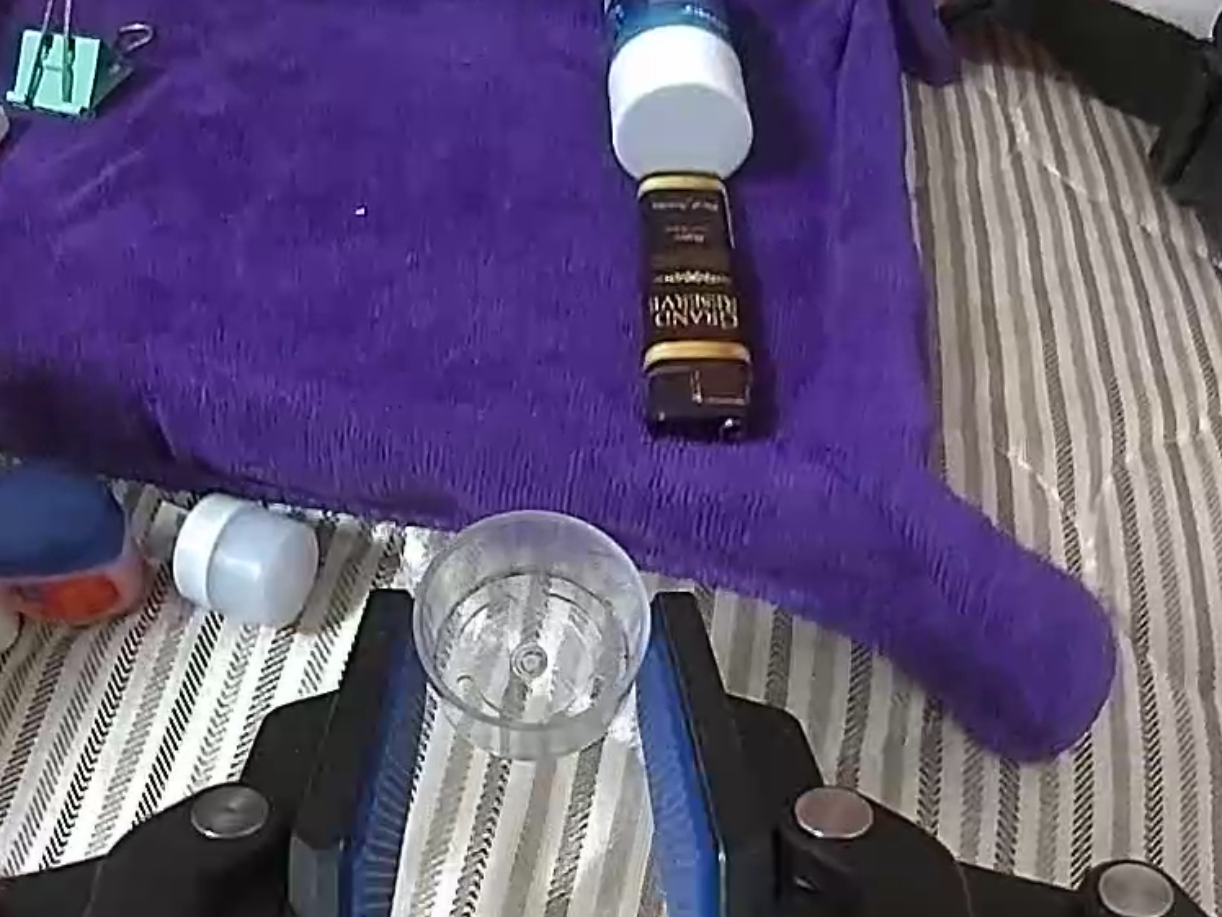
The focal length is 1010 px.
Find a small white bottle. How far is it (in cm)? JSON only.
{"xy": [677, 84], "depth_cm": 23.7}
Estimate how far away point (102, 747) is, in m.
0.178
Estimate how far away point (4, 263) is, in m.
0.262
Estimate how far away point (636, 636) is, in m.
0.125
